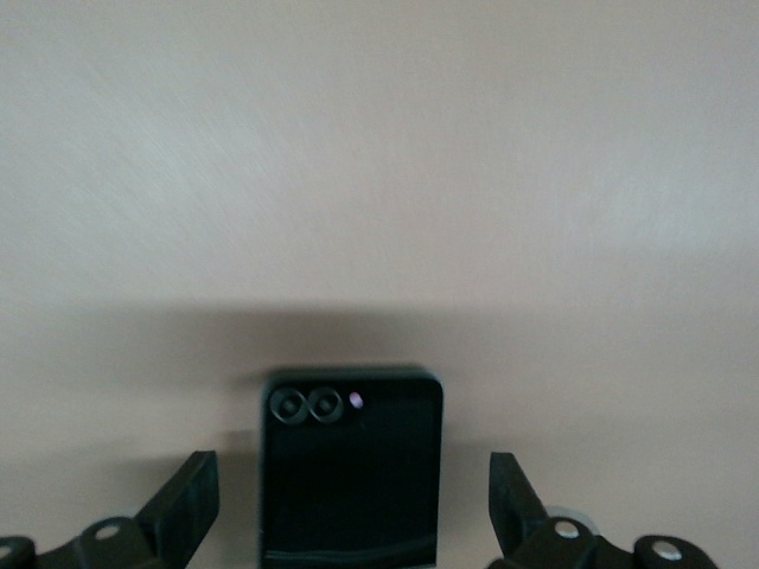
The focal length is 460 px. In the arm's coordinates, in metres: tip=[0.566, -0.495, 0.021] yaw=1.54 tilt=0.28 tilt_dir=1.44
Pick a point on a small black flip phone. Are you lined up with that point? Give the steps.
Small black flip phone: pixel (351, 474)
Going straight down, the gripper lands at: (349, 452)
Error right in the image ≈ 0.000 m
Error up in the image ≈ -0.009 m
Image right, in the arm's axes = (cos(yaw), sin(yaw)) = (cos(1.54), sin(1.54)) = (0.031, 1.000)
Image up, in the arm's axes = (-sin(yaw), cos(yaw)) = (-1.000, 0.031)
Move = error right × image right + error up × image up = 0.000 × (0.031, 1.000) + (-0.009) × (-1.000, 0.031) = (0.009, 0.000) m
Target = tip + move = (0.566, -0.495) + (0.009, 0.000) = (0.575, -0.495) m
Distance to move = √(0.009² + 0.000²) = 0.009 m
Lined up (within 0.02 m)? 0.009 < 0.02, so yes
